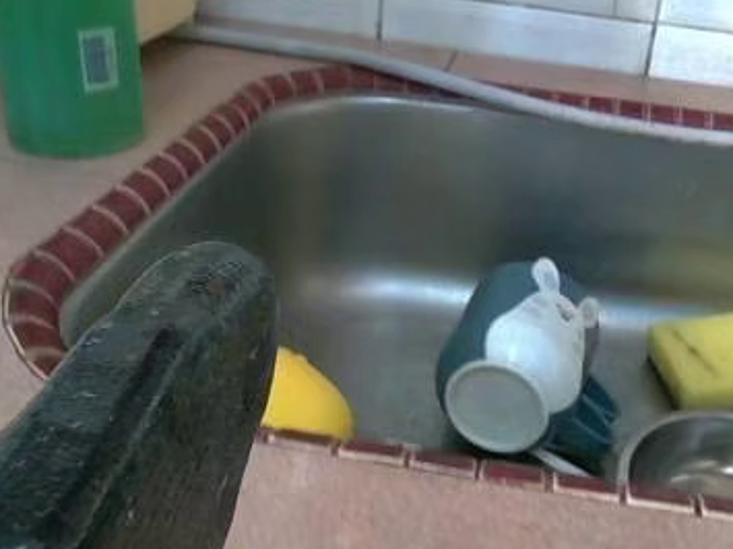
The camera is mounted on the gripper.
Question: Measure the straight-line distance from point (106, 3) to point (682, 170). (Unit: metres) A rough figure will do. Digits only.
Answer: 0.33

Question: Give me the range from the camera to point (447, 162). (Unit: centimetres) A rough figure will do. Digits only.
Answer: 52

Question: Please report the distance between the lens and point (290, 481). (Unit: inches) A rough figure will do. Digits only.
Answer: 9

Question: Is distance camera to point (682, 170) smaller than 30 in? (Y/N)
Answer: Y.

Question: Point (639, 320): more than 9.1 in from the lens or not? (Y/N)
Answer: Y.

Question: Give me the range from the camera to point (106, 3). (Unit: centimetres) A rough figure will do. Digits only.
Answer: 36

